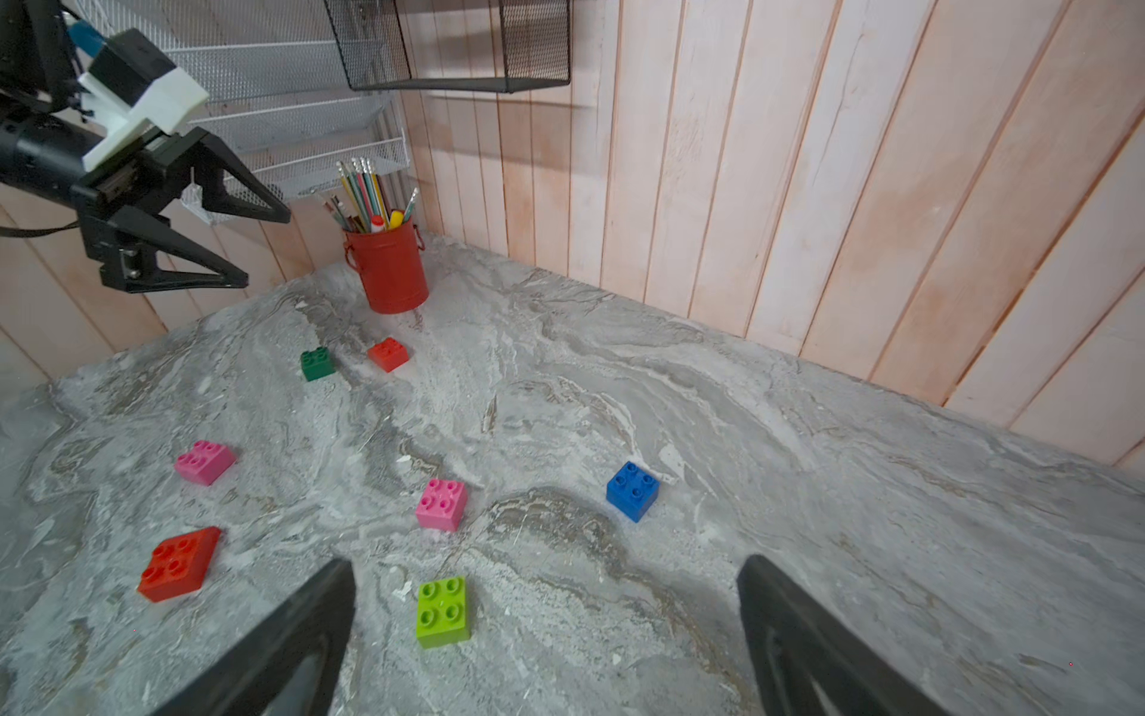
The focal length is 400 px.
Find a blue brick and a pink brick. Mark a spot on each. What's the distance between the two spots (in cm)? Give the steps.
Blue brick: pixel (634, 488), depth: about 33.1 cm
Pink brick: pixel (443, 498), depth: about 34.0 cm
Gap in the image plane: about 16.1 cm
Depth gap = 34.0 - 33.1 = 0.9 cm
Straight-line distance = sqrt(gap in the image plane^2 + depth gap^2) = sqrt(16.1^2 + 0.9^2) = 16.1 cm
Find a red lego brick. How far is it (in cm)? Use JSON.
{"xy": [180, 558], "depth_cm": 31.1}
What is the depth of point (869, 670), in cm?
6.1
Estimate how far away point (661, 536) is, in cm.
32.4
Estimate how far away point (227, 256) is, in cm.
63.7
